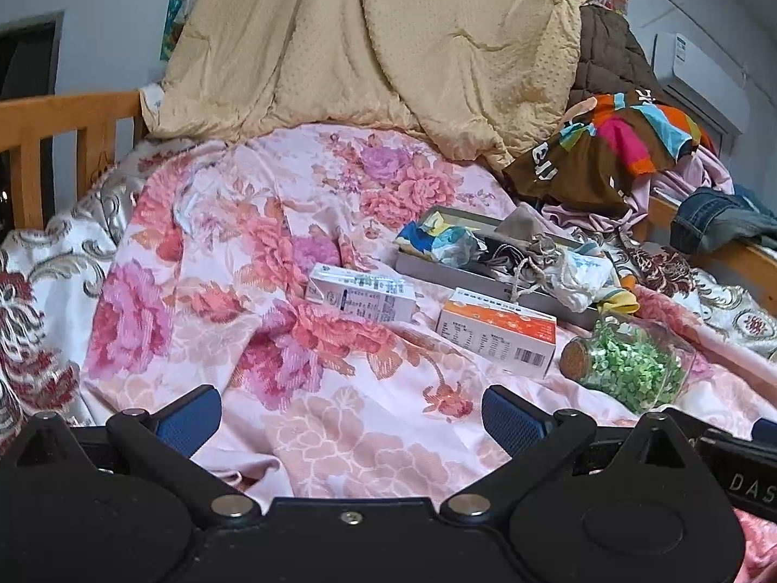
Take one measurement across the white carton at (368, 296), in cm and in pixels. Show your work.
Actual size ≈ 11.3 cm
Edges: (308, 285), (416, 306)
Size in the image = √((416 − 308)² + (306 − 285)²) = 110 px
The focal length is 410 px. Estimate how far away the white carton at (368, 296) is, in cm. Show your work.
Depth = focal length × actual size ÷ size in the image = 410 × 11.3 ÷ 110 = 42.1 cm
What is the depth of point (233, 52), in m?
1.02
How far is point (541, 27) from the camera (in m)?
0.90
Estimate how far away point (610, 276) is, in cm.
50.6
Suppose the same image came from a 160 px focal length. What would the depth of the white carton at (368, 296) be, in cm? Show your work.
Depth = focal length × actual size ÷ size in the image = 160 × 11.3 ÷ 110 = 16.4 cm
